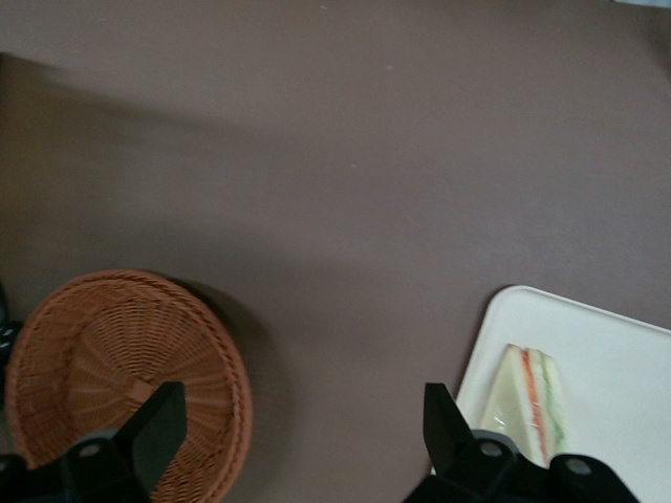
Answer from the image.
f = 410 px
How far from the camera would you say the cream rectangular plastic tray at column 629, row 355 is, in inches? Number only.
16.1
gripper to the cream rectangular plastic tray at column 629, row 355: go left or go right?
right
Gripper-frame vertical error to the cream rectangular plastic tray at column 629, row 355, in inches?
down: 3.5
